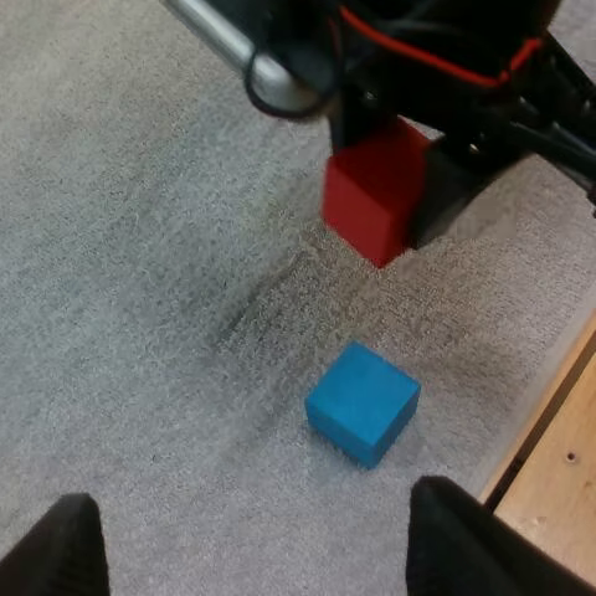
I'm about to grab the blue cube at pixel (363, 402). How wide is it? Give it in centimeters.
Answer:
Roughly 4.8 cm.
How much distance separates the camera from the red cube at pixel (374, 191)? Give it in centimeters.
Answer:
Depth: 30.4 cm.
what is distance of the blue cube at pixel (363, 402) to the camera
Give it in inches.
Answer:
Estimated at 14.1 in.
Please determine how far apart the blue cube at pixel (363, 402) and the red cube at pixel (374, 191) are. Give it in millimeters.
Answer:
106 mm
